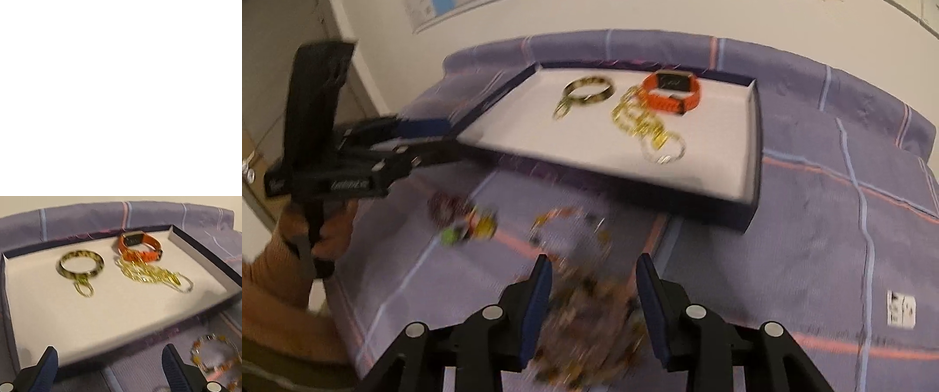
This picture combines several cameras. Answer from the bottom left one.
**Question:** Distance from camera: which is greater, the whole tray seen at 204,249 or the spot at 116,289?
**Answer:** The whole tray seen at 204,249.

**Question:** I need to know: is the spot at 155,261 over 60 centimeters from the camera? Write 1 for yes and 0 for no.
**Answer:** 0

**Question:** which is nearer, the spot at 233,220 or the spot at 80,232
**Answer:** The spot at 80,232.

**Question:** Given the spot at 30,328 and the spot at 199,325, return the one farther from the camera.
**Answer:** The spot at 199,325.

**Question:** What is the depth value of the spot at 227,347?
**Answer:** 19.6 centimeters.

